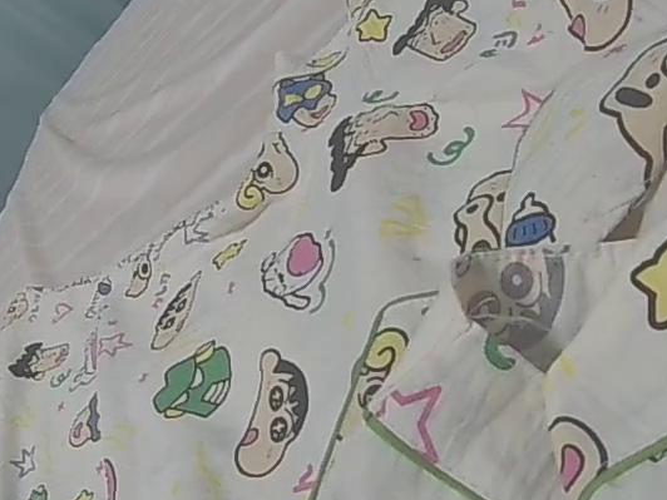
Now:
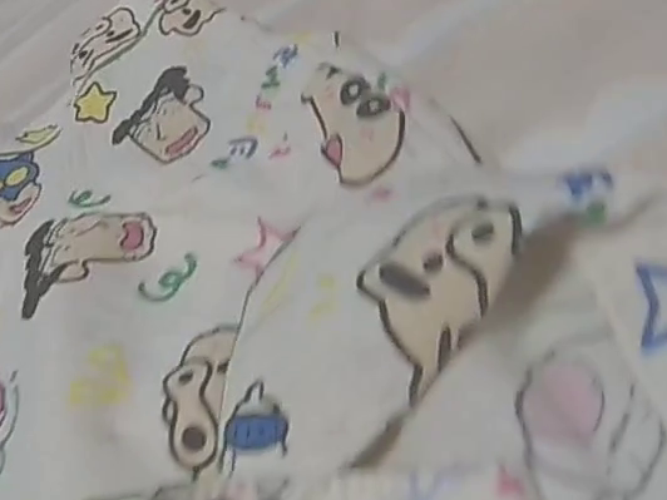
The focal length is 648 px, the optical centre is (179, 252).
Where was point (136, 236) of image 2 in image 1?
[422, 120]
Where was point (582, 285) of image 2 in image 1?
out of view
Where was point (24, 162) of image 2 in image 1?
[317, 80]
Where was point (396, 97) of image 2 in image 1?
out of view
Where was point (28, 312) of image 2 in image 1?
[336, 185]
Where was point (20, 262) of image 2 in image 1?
[325, 153]
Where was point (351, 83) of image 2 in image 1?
out of view
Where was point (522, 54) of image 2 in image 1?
out of view
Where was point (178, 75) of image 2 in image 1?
out of view
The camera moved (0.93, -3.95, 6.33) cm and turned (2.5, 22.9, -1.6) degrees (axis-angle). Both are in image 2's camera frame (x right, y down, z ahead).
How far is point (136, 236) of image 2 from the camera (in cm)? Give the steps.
Same point in image 1: (422, 120)
Lens distortion: too large to triangulate
Depth ≈ 22.5 cm
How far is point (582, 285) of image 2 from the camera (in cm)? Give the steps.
Same point in image 1: out of view, so can't triangulate
Depth ≈ 13.1 cm
